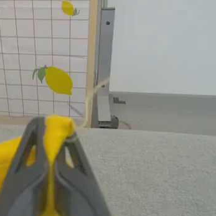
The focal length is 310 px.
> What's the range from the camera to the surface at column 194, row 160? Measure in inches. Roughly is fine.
16 inches
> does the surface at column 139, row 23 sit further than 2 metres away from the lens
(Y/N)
N
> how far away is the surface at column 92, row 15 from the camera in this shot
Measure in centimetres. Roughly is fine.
79 centimetres
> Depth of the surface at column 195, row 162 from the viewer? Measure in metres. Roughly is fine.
0.39 metres
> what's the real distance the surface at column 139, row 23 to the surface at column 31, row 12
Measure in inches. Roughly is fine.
13 inches
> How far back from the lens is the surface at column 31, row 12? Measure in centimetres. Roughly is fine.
78 centimetres
